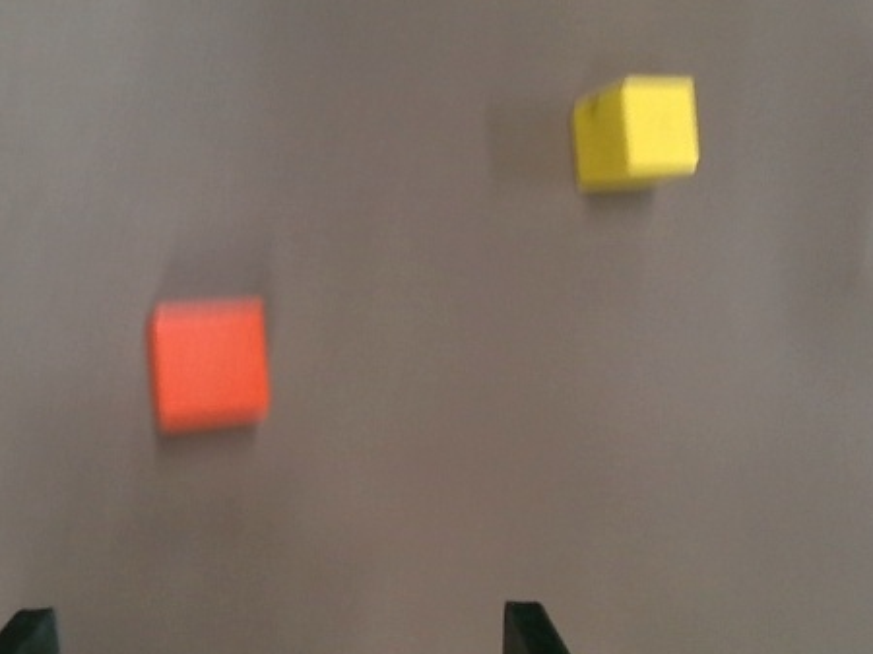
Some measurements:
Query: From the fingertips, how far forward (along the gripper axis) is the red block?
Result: Estimated 7.0 in.
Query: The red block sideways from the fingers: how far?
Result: Probably 1.8 in left.
